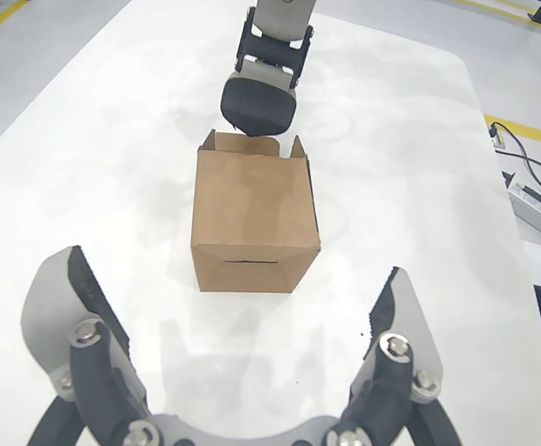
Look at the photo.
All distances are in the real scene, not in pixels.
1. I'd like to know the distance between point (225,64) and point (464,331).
About 431 mm, straight-line.
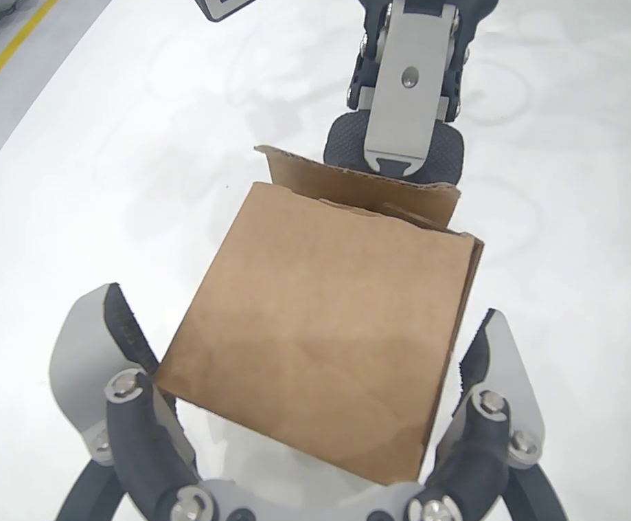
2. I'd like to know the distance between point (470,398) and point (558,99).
About 271 mm, straight-line.
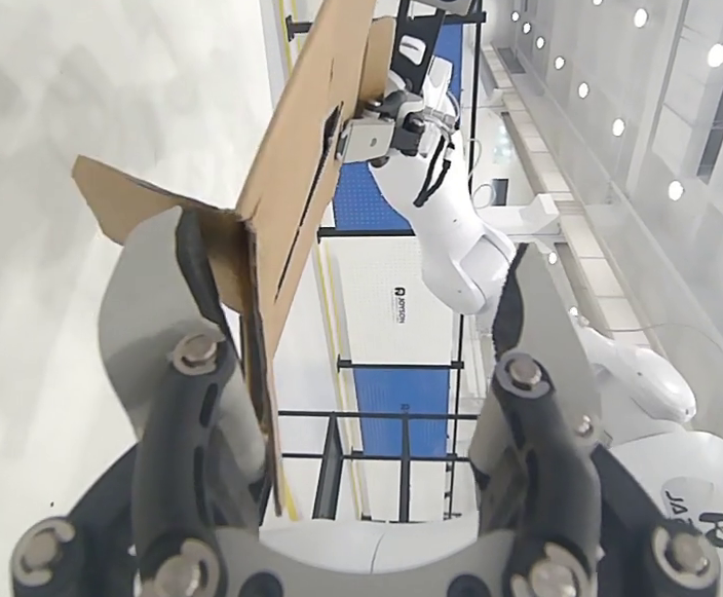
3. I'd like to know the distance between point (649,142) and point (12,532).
About 5936 mm, straight-line.
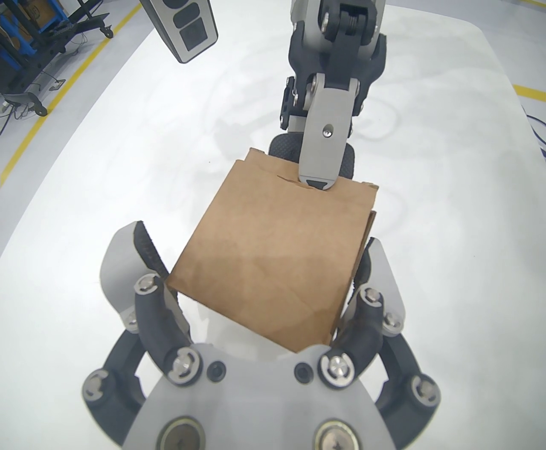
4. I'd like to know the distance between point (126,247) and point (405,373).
About 116 mm, straight-line.
